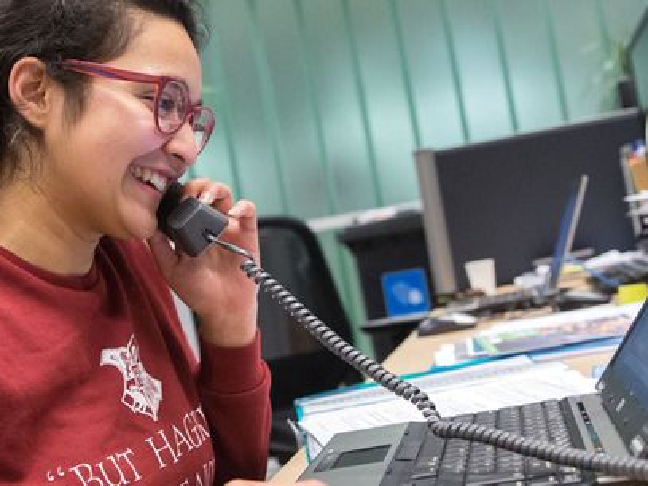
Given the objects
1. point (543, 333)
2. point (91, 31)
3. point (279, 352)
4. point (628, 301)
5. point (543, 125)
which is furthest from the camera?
point (543, 125)

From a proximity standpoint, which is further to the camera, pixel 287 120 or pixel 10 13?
pixel 287 120

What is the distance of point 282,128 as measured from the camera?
16.0ft

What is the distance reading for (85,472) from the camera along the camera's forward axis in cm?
88

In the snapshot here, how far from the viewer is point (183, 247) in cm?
119

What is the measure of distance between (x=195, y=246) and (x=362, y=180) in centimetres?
364

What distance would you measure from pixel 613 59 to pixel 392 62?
853 millimetres

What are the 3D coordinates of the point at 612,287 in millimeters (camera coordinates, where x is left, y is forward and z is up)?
(-564, 2330, -88)

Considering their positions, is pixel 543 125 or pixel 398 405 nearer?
pixel 398 405

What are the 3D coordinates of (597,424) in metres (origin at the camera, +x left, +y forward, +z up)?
(-0.19, 0.83, -0.13)

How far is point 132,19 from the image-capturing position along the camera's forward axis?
1009 mm

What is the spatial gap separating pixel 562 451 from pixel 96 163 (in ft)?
1.52

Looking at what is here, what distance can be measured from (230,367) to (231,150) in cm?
382

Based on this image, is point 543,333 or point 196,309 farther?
point 543,333

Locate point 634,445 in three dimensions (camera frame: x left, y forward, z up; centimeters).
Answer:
(-18, 69, -12)

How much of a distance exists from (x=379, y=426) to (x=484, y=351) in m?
0.55

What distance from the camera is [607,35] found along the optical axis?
176 inches

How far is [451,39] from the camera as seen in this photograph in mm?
4640

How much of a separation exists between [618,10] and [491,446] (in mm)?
3880

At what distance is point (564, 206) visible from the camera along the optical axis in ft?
10.2

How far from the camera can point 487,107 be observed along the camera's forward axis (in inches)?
183

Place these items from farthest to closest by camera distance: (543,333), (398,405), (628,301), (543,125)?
(543,125)
(628,301)
(543,333)
(398,405)

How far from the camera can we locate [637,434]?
0.70m
